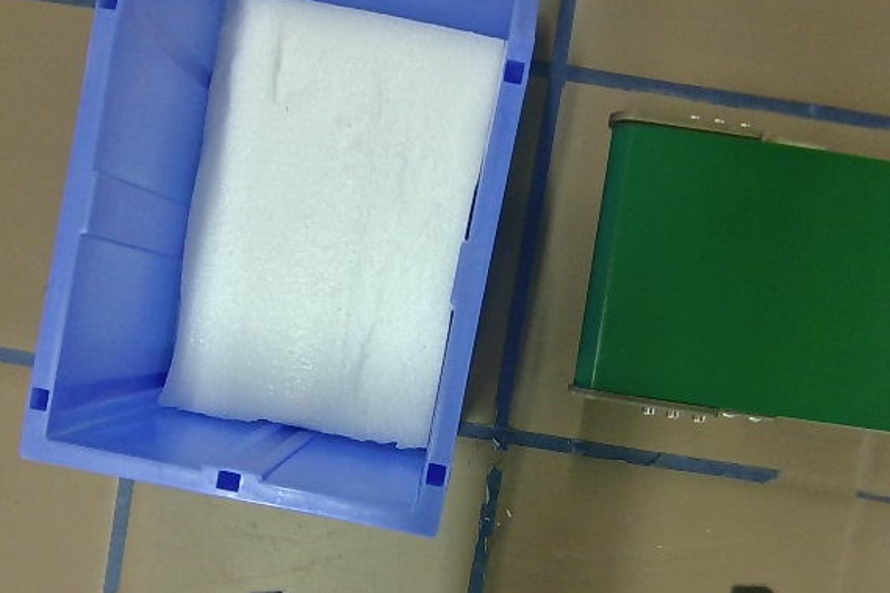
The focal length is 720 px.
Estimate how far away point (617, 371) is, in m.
0.402
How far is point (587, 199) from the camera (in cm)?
46.8
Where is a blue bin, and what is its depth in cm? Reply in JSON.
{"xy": [94, 418], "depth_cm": 37.7}
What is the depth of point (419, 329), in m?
0.443
